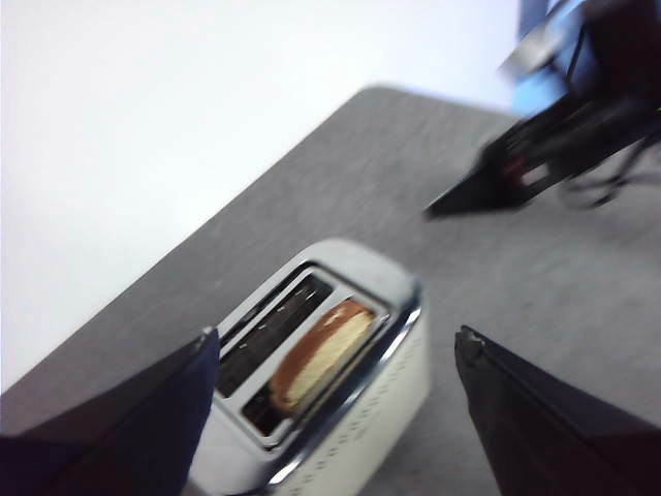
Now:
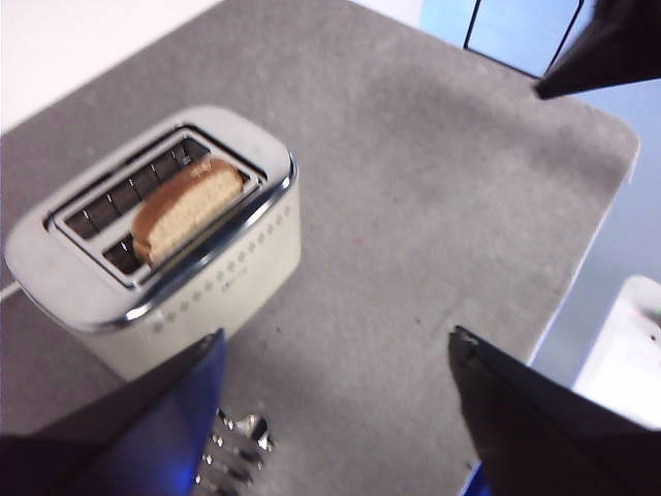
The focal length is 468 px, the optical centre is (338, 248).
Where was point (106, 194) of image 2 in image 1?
[240, 342]
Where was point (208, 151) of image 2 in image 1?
[332, 288]
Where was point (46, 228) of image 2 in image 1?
hidden
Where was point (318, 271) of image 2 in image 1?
[452, 394]
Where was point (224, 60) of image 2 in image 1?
[331, 178]
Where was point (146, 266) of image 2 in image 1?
[284, 423]
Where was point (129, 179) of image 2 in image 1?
[261, 323]
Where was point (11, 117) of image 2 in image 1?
[151, 257]
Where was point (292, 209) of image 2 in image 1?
[421, 337]
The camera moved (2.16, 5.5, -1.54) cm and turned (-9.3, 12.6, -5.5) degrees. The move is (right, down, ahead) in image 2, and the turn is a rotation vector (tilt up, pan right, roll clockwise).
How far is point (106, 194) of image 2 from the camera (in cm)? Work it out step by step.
In image 1: (240, 342)
Lens distortion: small
With the camera's turn undone = (240, 342) rotated by (9.3, -12.6, 5.5) degrees = (123, 253)
Shift in y = 253 − 194 = 59 px
Pixels from centre = 253 − 248 = 5 px
Depth = (focal length × move down − pixels from centre × move ahead) ÷ shift = (468 × 5.5 − 5 × (-1.54)) ÷ 59 = (2574 − (-7.7)) ÷ 59 = 2581.7 ÷ 59 = 43.8 cm
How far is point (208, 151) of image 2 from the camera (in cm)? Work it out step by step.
In image 1: (332, 288)
Lens distortion: small
With the camera's turn undone = (332, 288) rotated by (9.3, -12.6, 5.5) degrees = (227, 206)
Shift in y = 206 − 151 = 55 px
Pixels from centre = 206 − 248 = -42 px
Depth = (focal length × move down − pixels from centre × move ahead) ÷ shift = (468 × 5.5 − (-42) × (-1.54)) ÷ 55 = (2574 − 64.68) ÷ 55 = 2509.32 ÷ 55 = 45.6 cm
